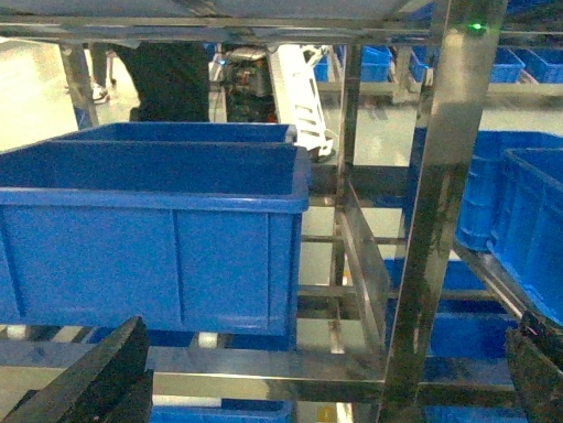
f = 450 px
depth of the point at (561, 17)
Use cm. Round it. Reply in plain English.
In camera coordinates, the point at (561, 17) has a depth of 50 centimeters.
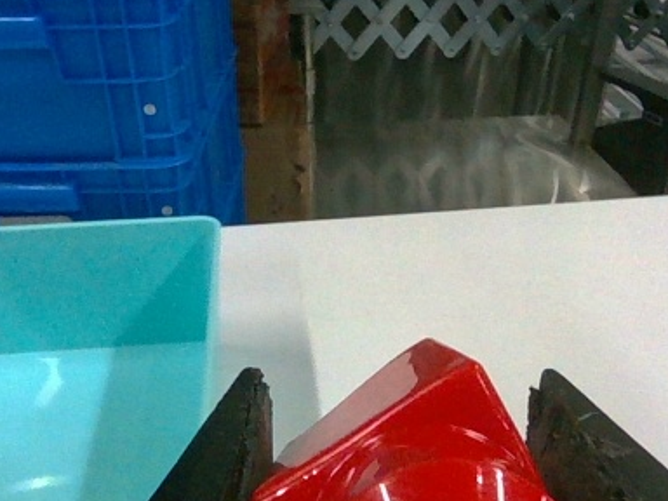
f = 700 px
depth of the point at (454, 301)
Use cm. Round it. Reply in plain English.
In camera coordinates, the point at (454, 301) has a depth of 57 centimeters.
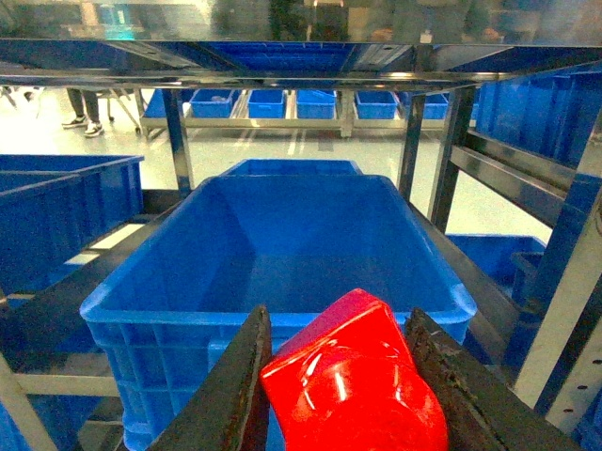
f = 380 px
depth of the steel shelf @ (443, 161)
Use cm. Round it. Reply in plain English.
In camera coordinates, the steel shelf @ (443, 161) has a depth of 103 centimeters.
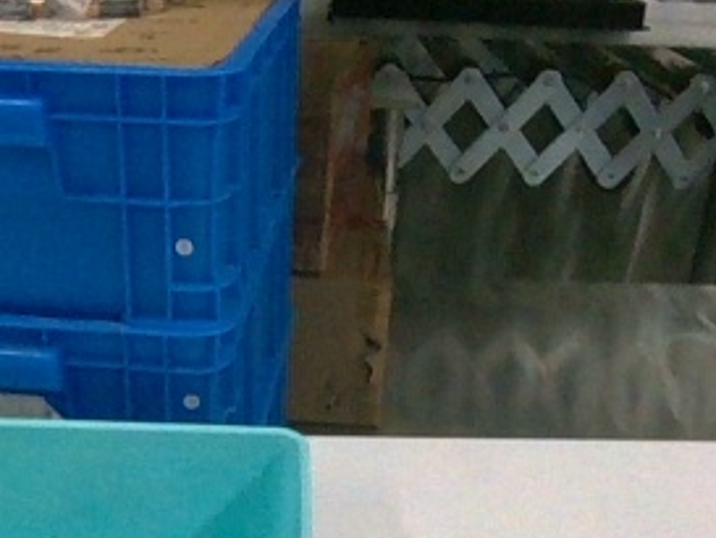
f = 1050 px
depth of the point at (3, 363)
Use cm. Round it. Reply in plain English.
In camera coordinates, the point at (3, 363) has a depth of 65 centimeters.
